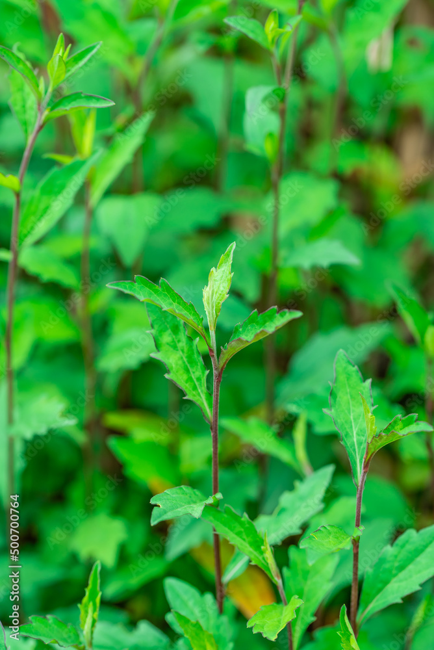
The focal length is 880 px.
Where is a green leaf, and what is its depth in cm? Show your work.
Position in the image: (350, 411)
Opposite edges: (342, 350), (358, 485)
Apparent span = sqrt((358 - 342)^2 + (485 - 350)^2) = 136 px
Actual span ≈ 6.9 cm
Depth = focal length * actual span / apparent span = 880 * 6.9 / 136 = 44.6 cm
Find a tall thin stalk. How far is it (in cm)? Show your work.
Position in the image: (275, 224)
Opposite edges: (268, 422), (301, 0)
Apparent span = sqrt((301 - 268)^2 + (422 - 0)^2) = 423 px
Actual span ≈ 29.3 cm
Depth = focal length * actual span / apparent span = 880 * 29.3 / 423 = 61.0 cm
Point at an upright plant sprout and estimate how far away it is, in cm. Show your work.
Position in the image: (191, 359)
Opposite edges: (220, 611), (228, 247)
Apparent span = sqrt((228 - 220)^2 + (611 - 247)^2) = 364 px
Actual span ≈ 17.5 cm
Depth = focal length * actual span / apparent span = 880 * 17.5 / 364 = 42.3 cm
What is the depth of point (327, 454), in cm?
72.1
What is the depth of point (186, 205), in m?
0.747
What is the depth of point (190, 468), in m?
0.654
